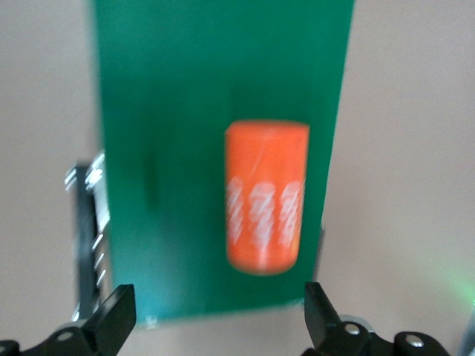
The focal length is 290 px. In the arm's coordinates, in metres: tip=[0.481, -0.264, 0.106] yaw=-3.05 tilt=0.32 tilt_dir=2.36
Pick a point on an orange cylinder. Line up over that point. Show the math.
Orange cylinder: pixel (266, 150)
Going straight down, the gripper lands at: (212, 251)
Error right in the image ≈ 0.028 m
Error up in the image ≈ 0.077 m
Image right, in the arm's axes = (cos(yaw), sin(yaw)) = (cos(-3.05), sin(-3.05)) = (-0.996, -0.091)
Image up, in the arm's axes = (-sin(yaw), cos(yaw)) = (0.091, -0.996)
Move = error right × image right + error up × image up = 0.028 × (-0.996, -0.091) + 0.077 × (0.091, -0.996) = (-0.021, -0.079) m
New position = tip + move = (0.481, -0.264) + (-0.021, -0.079) = (0.460, -0.343) m
Length of the move = √((-0.021)² + (-0.079)²) = 0.082 m
Lined up to begin with (within 0.02 m)? 0.082 ≥ 0.02, so no
